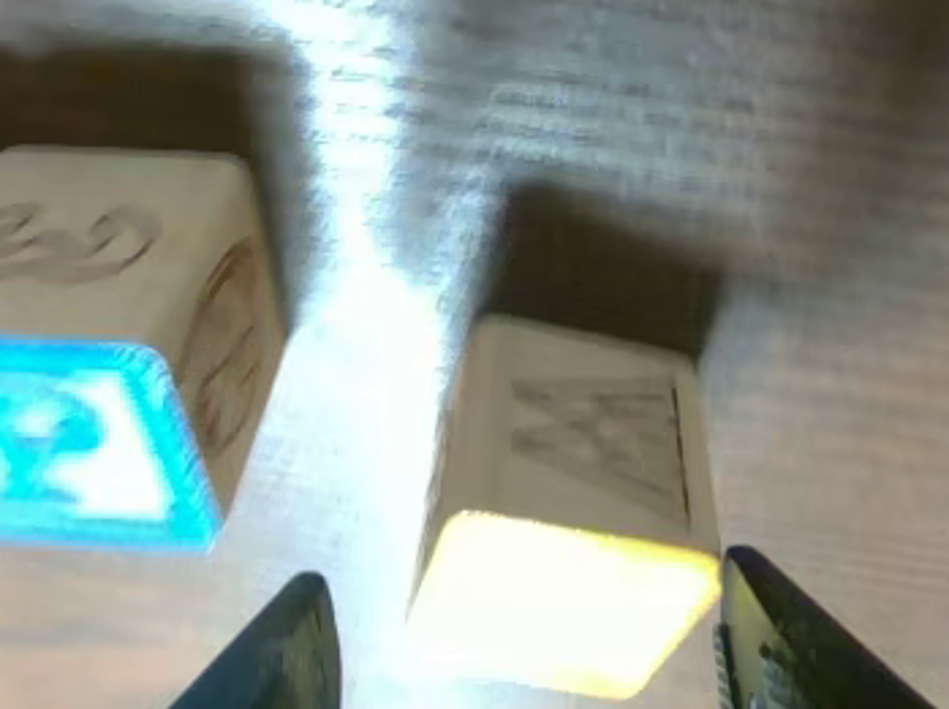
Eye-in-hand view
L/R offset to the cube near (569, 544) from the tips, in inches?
right by 0.3 inches
